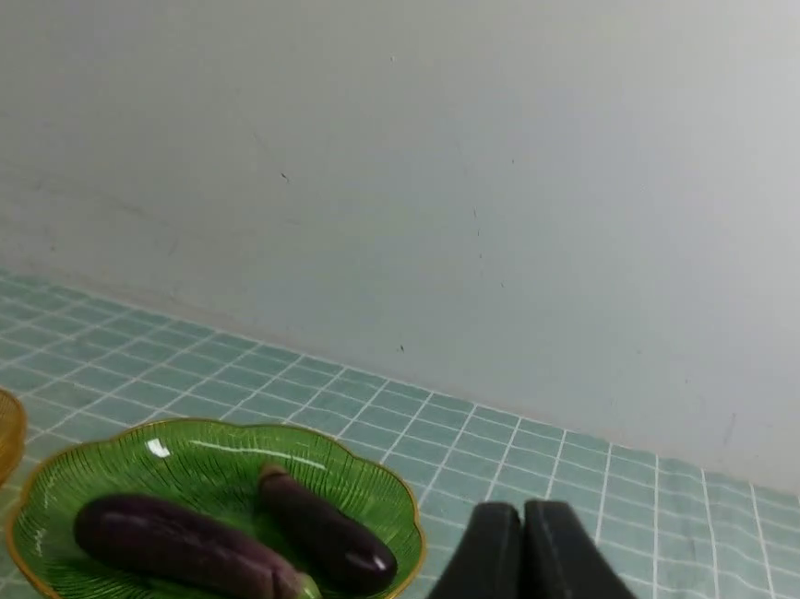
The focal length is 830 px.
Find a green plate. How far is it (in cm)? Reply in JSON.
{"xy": [188, 462], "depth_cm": 60.4}
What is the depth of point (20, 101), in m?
0.88
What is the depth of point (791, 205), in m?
0.74
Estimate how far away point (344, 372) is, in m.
0.86
